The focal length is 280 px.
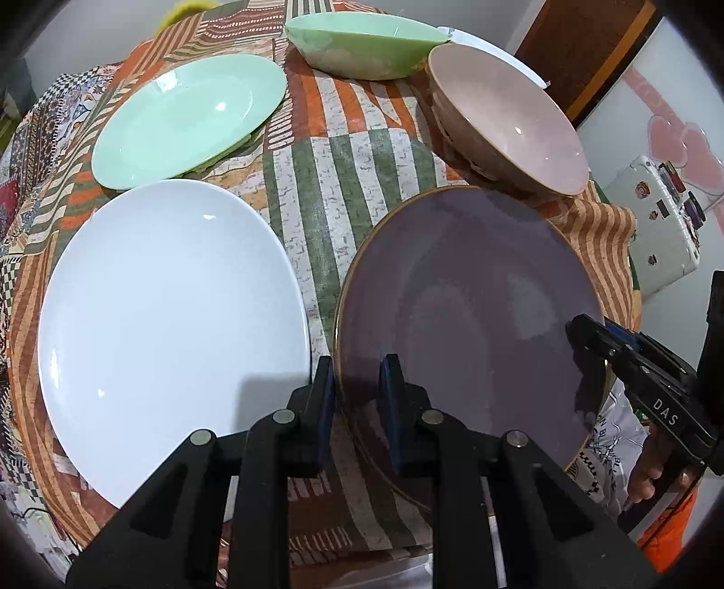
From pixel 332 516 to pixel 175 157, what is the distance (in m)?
0.242

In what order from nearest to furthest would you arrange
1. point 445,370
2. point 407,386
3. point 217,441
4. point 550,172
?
point 217,441 → point 407,386 → point 445,370 → point 550,172

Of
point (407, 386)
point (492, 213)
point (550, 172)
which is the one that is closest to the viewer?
point (407, 386)

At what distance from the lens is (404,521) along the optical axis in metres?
0.109

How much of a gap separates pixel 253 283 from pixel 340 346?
0.051 metres

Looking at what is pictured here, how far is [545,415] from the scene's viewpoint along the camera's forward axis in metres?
0.129

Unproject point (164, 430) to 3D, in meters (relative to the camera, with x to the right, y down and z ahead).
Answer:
(-0.098, 0.068, 0.099)

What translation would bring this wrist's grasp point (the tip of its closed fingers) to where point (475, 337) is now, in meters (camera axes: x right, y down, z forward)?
(0.059, -0.011, 0.006)

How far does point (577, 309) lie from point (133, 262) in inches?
11.33

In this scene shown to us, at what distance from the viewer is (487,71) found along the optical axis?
0.563 feet

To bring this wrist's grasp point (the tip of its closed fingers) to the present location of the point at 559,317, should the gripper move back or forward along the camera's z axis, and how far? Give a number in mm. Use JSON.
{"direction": "forward", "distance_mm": 22}

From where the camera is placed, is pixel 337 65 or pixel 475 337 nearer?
pixel 475 337

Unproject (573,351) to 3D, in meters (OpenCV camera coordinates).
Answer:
(0.142, 0.040, 0.146)

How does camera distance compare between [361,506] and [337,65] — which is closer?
[361,506]

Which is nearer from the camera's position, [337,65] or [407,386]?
[407,386]

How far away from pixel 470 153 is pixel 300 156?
0.105 metres

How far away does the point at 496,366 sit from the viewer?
0.134 metres

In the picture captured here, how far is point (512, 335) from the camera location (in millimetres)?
141

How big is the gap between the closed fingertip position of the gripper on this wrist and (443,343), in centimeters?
4.1

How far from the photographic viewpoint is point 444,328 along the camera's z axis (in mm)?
134

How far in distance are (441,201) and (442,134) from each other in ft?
0.246

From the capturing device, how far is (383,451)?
101 mm

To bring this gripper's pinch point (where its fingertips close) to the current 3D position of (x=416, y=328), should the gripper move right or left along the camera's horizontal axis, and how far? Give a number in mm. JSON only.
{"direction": "right", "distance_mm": 26}

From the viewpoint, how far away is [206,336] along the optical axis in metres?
0.121

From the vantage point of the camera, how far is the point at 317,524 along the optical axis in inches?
3.96

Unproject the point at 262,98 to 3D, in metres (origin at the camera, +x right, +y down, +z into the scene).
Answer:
(-0.079, -0.152, 0.169)

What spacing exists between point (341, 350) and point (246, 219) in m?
0.079
